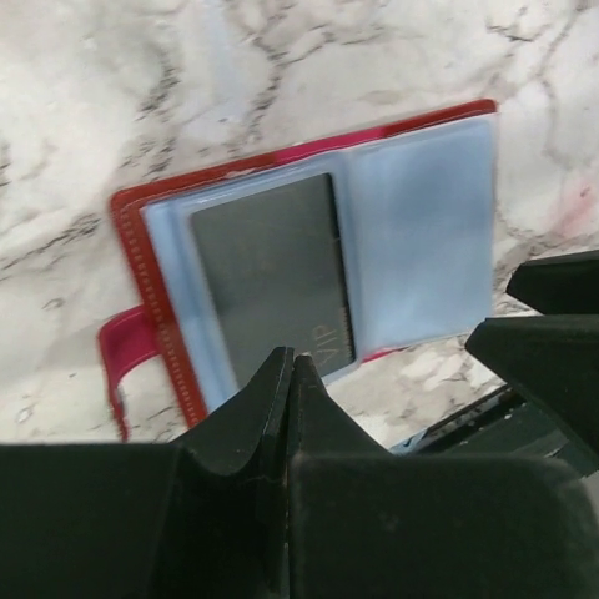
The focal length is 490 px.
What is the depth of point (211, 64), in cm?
15.2
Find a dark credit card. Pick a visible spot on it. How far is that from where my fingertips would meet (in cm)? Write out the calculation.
Where the fingertips would meet: pixel (289, 367), depth ≈ 14.9 cm
Dark credit card: pixel (270, 243), depth ≈ 17.4 cm
Ahead = object depth - fingertip depth = 17.4 - 14.9 = 2.5 cm
Right of the fingertips ≈ -0.8 cm
Down from the fingertips ≈ -4.1 cm
Straight-line distance = √(ahead² + right² + down²) = √(2.5² + (-0.8)² + (-4.1)²) = 4.9 cm
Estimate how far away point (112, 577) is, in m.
0.029
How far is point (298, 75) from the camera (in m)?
0.166
